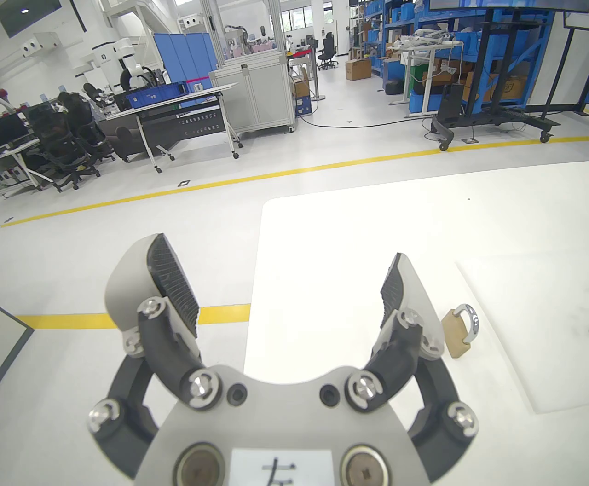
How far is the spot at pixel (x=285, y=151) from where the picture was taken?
102.1 inches
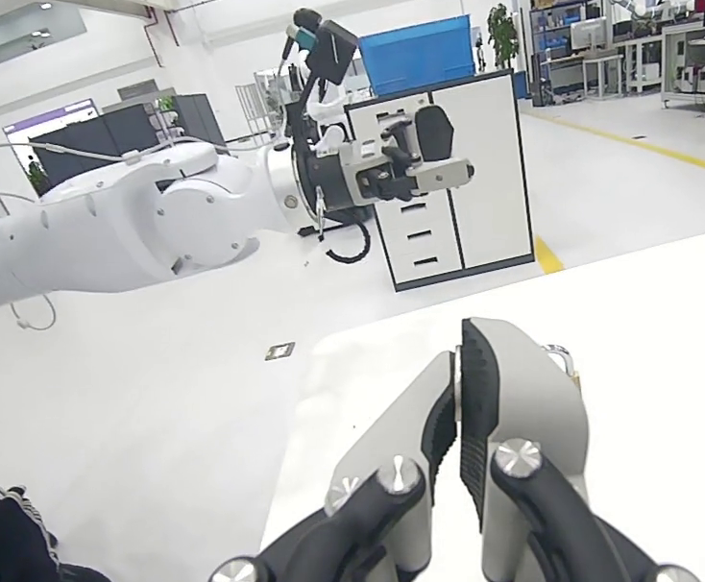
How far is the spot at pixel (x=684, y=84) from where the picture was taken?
153.2 inches
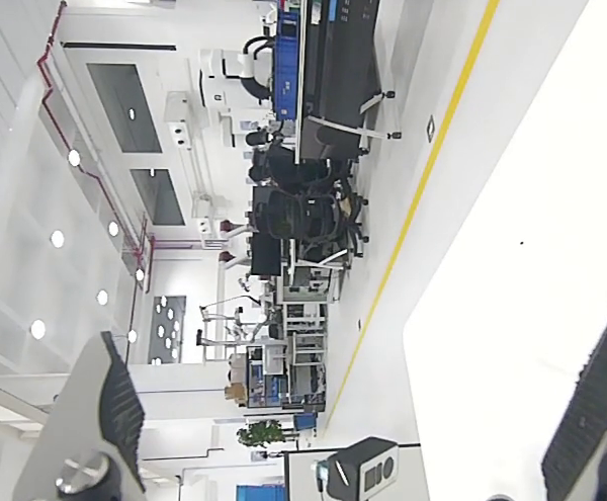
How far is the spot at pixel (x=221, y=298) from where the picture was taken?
240.5 inches
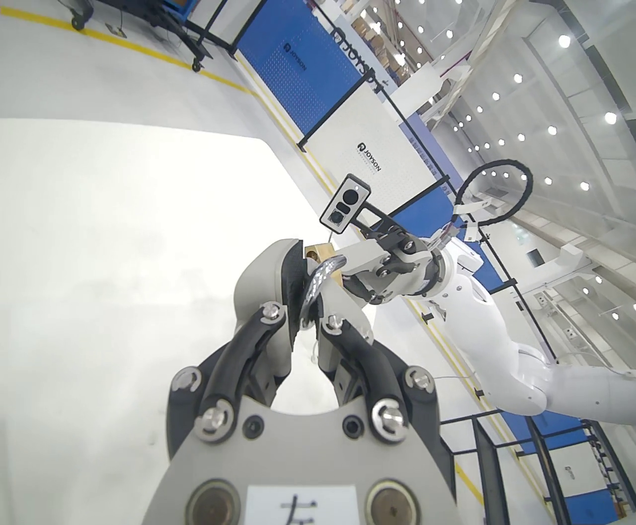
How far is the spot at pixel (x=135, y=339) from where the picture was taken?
8.5 inches
